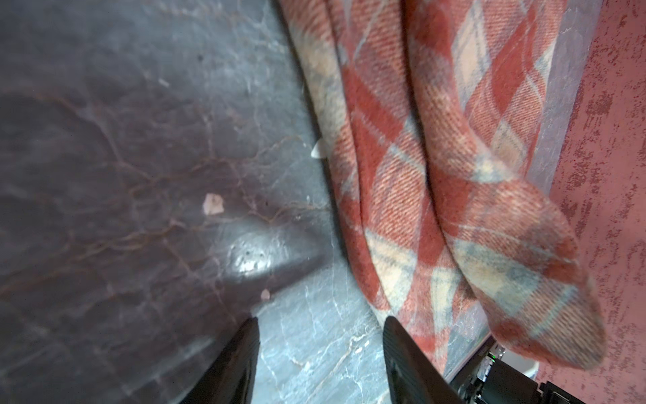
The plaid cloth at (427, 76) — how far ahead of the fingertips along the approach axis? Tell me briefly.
51 millimeters.
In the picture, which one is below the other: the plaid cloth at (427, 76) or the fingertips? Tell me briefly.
The fingertips appear below the plaid cloth at (427, 76) in the picture.
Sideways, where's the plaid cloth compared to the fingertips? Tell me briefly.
Should be 49 millimeters to the right.
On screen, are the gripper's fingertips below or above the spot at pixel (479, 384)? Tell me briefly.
In the image, the gripper's fingertips are above the spot at pixel (479, 384).
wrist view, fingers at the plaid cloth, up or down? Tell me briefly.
That's a move up.
